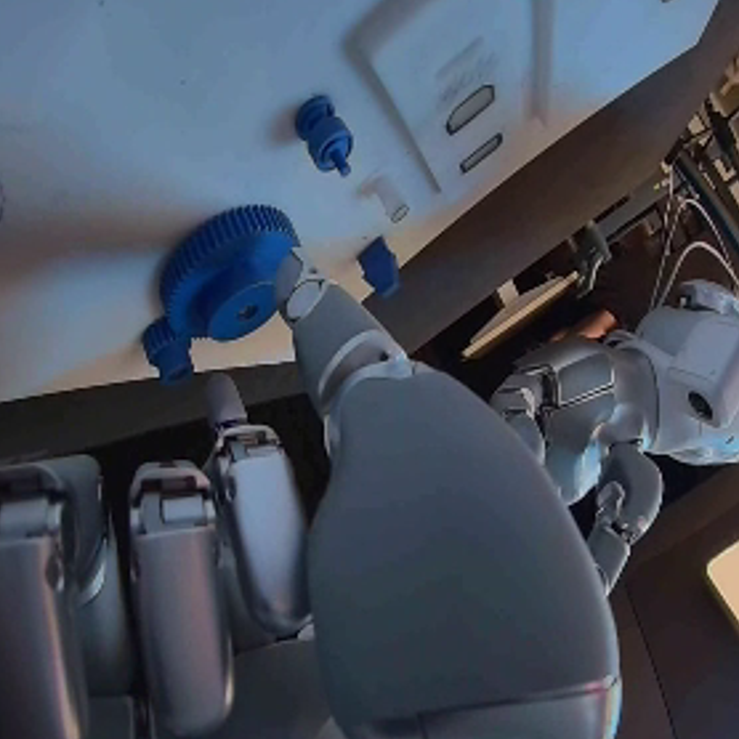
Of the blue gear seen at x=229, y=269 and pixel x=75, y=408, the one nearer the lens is the blue gear seen at x=229, y=269.
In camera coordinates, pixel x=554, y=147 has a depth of 0.225m.
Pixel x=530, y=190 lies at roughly 0.277m from the camera.
